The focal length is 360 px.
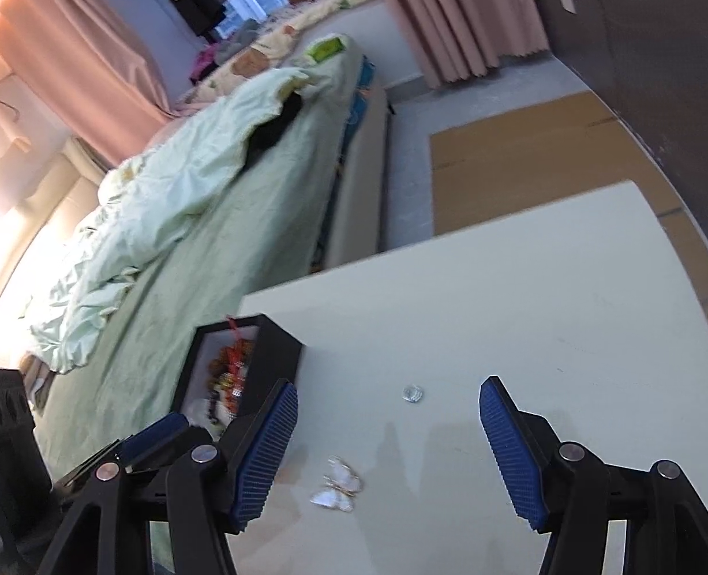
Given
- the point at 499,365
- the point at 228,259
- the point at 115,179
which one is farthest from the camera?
the point at 115,179

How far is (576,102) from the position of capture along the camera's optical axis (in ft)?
3.123

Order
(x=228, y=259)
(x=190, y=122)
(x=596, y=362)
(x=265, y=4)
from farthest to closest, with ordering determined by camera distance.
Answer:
(x=265, y=4) → (x=190, y=122) → (x=228, y=259) → (x=596, y=362)

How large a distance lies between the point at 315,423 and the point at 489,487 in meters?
0.147

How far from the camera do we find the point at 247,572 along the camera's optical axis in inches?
8.54

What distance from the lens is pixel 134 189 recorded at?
1123 mm

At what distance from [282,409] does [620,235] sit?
260 millimetres

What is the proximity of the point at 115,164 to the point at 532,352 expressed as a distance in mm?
2679

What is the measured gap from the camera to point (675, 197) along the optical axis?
1.922ft

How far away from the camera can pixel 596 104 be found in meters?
0.897

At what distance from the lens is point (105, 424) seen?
0.487 metres

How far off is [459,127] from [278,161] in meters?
0.841

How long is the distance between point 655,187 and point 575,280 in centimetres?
77.4

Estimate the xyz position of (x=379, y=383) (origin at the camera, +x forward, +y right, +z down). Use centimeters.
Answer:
(26.5, 1.9, 7.3)

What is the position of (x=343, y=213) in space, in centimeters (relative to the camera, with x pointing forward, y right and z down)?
(77.0, -2.5, -16.3)

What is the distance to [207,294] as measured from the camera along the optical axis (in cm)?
50.5

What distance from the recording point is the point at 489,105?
1201 millimetres

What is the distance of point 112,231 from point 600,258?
1283 millimetres

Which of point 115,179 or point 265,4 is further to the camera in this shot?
point 265,4

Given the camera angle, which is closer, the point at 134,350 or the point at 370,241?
the point at 134,350

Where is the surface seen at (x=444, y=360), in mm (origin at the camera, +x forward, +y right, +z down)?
(246, 64, 52)

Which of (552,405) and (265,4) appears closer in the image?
(552,405)

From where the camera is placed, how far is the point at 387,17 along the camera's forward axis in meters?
1.250
